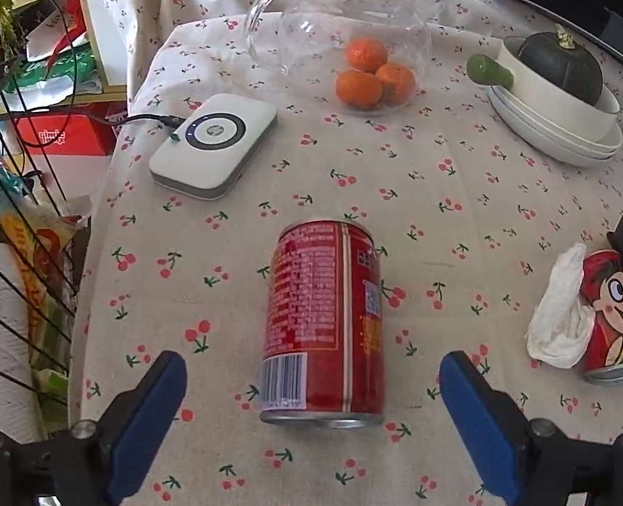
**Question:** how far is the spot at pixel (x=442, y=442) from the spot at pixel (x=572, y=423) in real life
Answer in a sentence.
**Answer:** The vector from the spot at pixel (x=572, y=423) to the spot at pixel (x=442, y=442) has a length of 99 millimeters.

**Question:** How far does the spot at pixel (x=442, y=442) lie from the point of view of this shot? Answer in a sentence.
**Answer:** The spot at pixel (x=442, y=442) is at a depth of 151 millimeters.

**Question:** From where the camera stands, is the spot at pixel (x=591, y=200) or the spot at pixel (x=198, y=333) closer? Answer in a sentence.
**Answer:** Between the spot at pixel (x=591, y=200) and the spot at pixel (x=198, y=333), the lens is nearest to the spot at pixel (x=198, y=333).

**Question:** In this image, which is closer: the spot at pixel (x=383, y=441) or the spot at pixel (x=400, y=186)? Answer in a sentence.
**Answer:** Looking at the spot at pixel (x=383, y=441) and the spot at pixel (x=400, y=186), what sits nearer the lens is the spot at pixel (x=383, y=441).

